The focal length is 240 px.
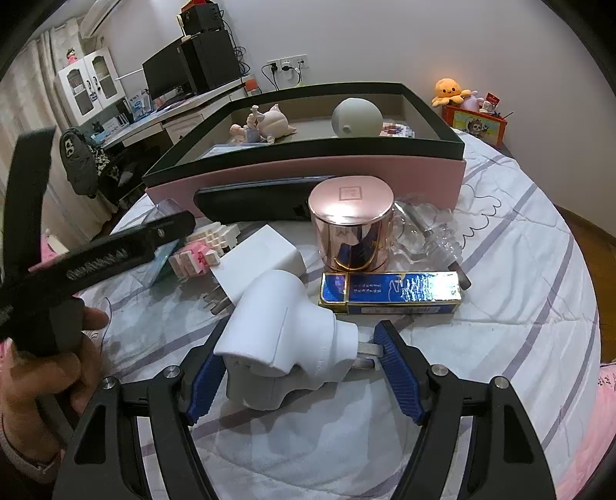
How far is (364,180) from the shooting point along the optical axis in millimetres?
123

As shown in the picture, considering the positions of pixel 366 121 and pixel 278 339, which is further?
pixel 366 121

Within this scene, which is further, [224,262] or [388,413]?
[224,262]

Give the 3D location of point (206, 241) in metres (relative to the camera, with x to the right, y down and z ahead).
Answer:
(-0.065, -0.015, 0.150)

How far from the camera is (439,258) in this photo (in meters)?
0.125

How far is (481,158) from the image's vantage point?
0.197 meters

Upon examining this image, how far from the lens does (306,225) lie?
0.177m

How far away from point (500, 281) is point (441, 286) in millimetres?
54

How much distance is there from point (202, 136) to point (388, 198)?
0.895 feet

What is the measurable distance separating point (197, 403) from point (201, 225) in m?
0.171

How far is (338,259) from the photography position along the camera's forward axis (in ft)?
0.424

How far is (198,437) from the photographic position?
0.093 m

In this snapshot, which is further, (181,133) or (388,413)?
(181,133)

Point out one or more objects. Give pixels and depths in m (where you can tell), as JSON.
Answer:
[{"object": "white plastic plug adapter", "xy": [285, 339], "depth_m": 0.082}, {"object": "rose-gold metal tin", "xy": [350, 224], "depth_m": 0.106}, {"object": "white cube charger", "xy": [257, 261], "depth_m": 0.140}, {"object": "quilted bedspread", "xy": [519, 307]}, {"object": "blue foil box", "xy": [389, 293], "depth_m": 0.118}, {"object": "pink-and-white block toy", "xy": [200, 250], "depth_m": 0.144}]

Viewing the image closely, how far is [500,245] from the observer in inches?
5.10

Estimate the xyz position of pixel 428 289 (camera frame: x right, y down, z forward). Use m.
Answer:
(0.066, 0.014, 0.113)

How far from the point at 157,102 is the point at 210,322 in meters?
2.157

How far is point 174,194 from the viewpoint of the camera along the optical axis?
192 millimetres
